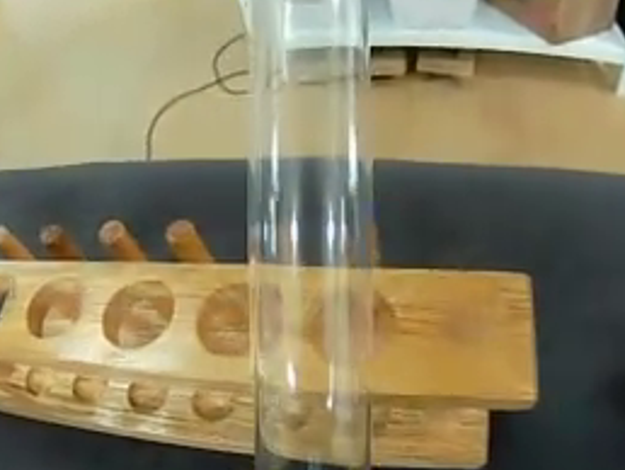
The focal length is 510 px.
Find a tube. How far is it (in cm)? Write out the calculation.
Pixel: (308, 173)
Edge pixels: (255, 379), (364, 379)
Size in pixels = 364 - 255 = 109 px
Actual size ~ 2.1 cm
Distance = focal length * actual size / size in pixels = 510 * 2.1 / 109 = 9.8 cm
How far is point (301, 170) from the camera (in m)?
0.10
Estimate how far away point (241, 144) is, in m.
1.43
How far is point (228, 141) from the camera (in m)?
1.44
